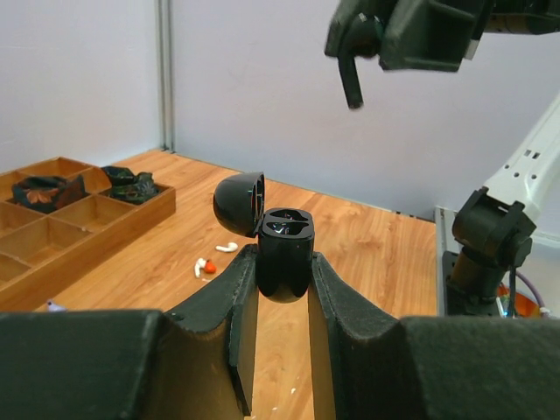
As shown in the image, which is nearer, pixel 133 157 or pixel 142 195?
pixel 142 195

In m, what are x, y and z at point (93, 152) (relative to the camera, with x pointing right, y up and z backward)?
(-0.428, 0.135, -0.754)

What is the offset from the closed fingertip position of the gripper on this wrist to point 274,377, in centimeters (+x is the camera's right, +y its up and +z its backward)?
(-1.0, -14.8, -19.4)

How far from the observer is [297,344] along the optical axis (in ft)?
1.26

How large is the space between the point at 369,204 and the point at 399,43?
0.74 m

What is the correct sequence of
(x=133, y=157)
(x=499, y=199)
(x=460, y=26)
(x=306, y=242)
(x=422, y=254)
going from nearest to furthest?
1. (x=306, y=242)
2. (x=460, y=26)
3. (x=499, y=199)
4. (x=422, y=254)
5. (x=133, y=157)

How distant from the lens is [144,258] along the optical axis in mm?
486

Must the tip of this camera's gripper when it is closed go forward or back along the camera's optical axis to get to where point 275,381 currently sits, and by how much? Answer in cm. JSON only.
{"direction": "forward", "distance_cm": 19.1}

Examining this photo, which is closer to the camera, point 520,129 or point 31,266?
point 31,266

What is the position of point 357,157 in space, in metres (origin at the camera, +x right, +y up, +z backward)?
(0.169, 0.132, -0.804)

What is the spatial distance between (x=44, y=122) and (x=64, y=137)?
2.04 inches

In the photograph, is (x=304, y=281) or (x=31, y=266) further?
(x=31, y=266)

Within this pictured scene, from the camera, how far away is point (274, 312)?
424 millimetres

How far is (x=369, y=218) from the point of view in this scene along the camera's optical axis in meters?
0.69

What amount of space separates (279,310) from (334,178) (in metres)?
0.48

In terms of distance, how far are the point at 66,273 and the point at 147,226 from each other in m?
0.15

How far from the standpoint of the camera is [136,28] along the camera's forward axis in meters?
0.77

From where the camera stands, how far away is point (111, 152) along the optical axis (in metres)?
0.81

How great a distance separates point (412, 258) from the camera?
573mm

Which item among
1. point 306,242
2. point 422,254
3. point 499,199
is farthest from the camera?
point 422,254

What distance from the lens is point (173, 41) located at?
0.85 meters

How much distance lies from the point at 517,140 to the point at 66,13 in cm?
89.0

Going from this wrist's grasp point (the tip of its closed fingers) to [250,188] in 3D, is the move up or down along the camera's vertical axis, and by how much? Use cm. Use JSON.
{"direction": "up", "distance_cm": 2.7}

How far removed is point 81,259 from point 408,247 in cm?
50.6

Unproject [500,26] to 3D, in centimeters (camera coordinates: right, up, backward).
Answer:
(17.1, 14.8, -26.9)

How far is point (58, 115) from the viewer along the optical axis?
653 mm

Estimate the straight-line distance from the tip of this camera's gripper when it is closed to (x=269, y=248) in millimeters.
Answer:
35
